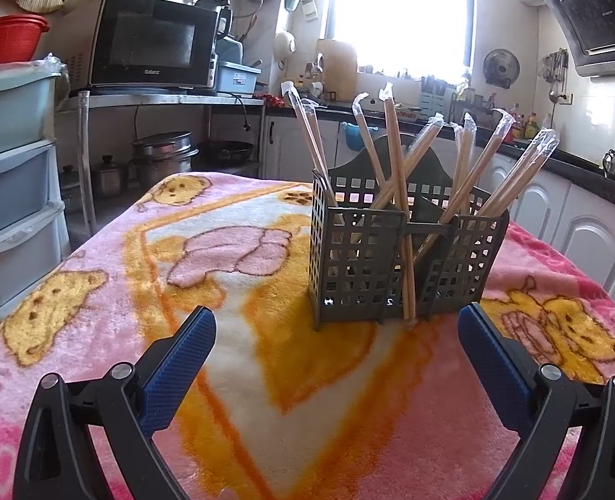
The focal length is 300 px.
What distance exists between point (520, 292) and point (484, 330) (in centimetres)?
31.0

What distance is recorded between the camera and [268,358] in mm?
215

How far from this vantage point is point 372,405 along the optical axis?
0.179 m

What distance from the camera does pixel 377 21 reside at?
1.686 m

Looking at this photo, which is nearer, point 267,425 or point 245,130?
point 267,425

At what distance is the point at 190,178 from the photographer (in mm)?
605

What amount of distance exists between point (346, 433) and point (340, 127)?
60.28 inches

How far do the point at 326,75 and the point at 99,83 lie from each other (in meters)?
1.682

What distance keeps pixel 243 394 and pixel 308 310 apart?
10.9 centimetres

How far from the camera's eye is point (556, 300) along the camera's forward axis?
286 millimetres

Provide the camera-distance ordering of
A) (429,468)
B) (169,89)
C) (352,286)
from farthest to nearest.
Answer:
(169,89) → (352,286) → (429,468)

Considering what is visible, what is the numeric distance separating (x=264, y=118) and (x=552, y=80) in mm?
1928

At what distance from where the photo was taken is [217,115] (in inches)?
63.38

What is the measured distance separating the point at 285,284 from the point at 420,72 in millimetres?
2110

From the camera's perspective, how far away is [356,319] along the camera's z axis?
0.849ft

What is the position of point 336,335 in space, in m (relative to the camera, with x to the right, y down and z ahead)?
(0.023, 0.072, 0.243)

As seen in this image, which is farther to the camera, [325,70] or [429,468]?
[325,70]

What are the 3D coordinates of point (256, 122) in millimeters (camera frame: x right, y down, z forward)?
(-300, -713, 1552)

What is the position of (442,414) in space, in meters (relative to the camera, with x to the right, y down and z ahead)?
(0.090, 0.117, 0.168)

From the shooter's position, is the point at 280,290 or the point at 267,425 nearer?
the point at 267,425

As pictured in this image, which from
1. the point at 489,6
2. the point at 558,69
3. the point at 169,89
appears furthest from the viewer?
the point at 489,6

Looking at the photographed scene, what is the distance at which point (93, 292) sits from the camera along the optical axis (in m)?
0.250

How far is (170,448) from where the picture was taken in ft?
0.442
